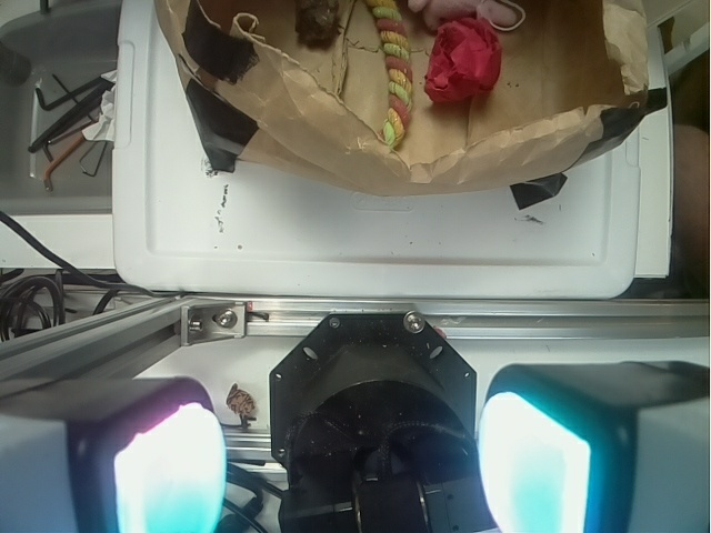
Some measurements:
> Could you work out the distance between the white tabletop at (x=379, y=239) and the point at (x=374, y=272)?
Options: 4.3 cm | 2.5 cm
2.5 cm
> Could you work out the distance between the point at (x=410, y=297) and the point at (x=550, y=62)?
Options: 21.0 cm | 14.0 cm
21.0 cm
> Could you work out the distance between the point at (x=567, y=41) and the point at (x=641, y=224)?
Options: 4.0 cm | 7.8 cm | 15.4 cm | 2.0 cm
15.4 cm
